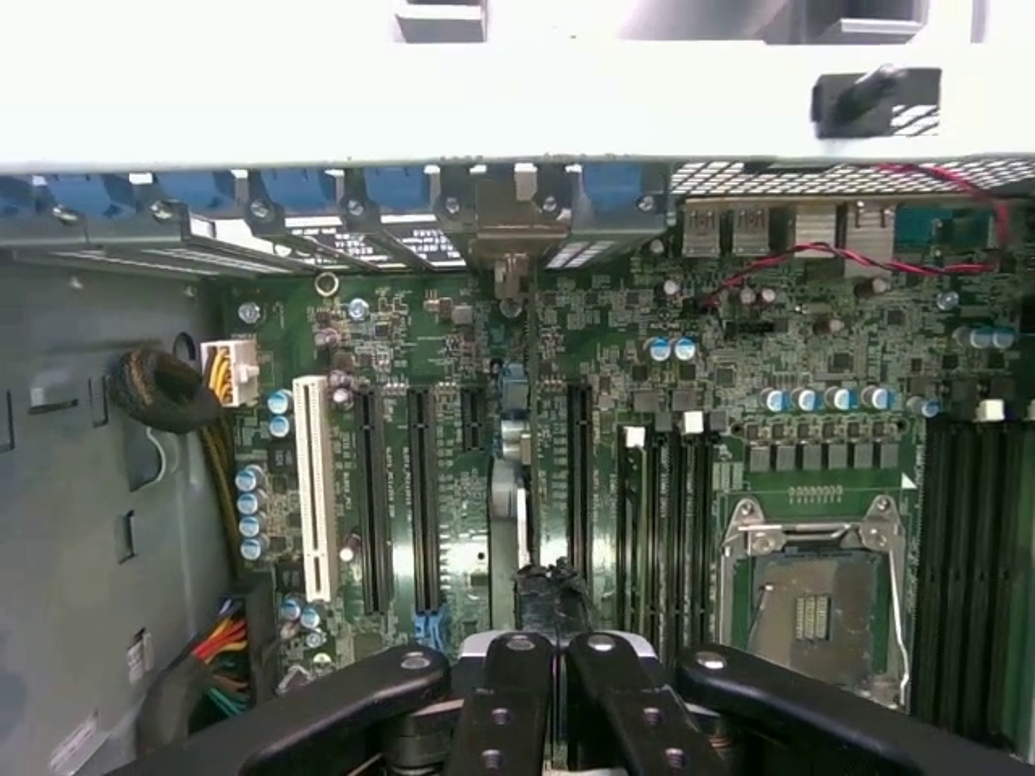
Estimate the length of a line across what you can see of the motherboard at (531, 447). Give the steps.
Actual span ≈ 27.6 cm
Edges: (236, 434), (929, 466)
Span in the image = √((929 - 236)² + (466 - 434)²) = 694 px
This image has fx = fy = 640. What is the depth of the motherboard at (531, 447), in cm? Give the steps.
Depth = focal length · actual span / span in the image = 640 · 27.6 / 694 = 25.5 cm
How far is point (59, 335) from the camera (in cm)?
16.4
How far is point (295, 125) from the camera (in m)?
0.092
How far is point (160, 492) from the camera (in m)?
0.210
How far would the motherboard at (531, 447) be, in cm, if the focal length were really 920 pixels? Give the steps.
Depth = focal length · actual span / span in the image = 920 · 27.6 / 694 = 36.6 cm
